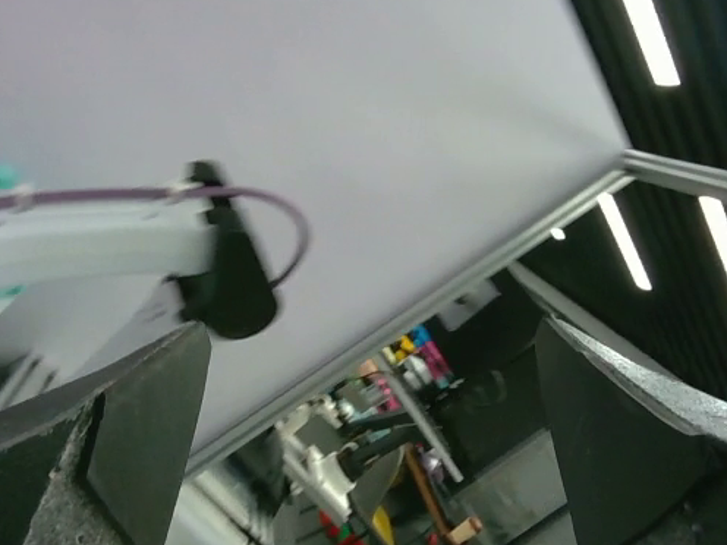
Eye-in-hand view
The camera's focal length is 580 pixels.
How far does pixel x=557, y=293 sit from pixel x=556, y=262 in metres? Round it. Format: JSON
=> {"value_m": 0.3}
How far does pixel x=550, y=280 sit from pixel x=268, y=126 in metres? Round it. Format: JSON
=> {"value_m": 4.6}
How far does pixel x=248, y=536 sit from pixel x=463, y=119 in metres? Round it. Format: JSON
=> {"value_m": 0.8}
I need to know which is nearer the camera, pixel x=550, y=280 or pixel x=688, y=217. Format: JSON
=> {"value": "pixel x=688, y=217"}
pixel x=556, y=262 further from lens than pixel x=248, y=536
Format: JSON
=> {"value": true}
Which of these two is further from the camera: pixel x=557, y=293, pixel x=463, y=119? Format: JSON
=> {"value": "pixel x=557, y=293"}
